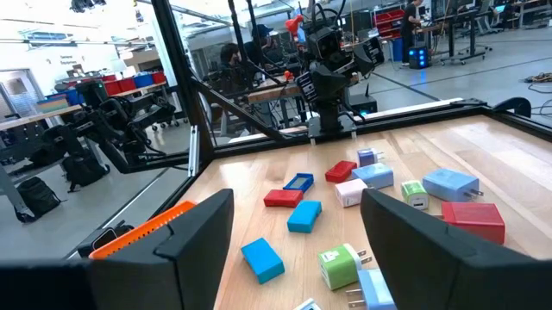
Relative to where the gripper currently aims, the red block at pixel <474, 216> lies 8.6 inches to the right and 4.9 inches down.
The side offset from the fingertips to the light-blue plug block at pixel <305, 213> works out to 1.4 inches to the right.
Compared with the fingertips, the blue block at pixel <263, 259> sits off to the side by 1.0 inches to the left.
The approach-axis offset between the TCP and the red block at pixel <474, 216> is 7.0 inches.
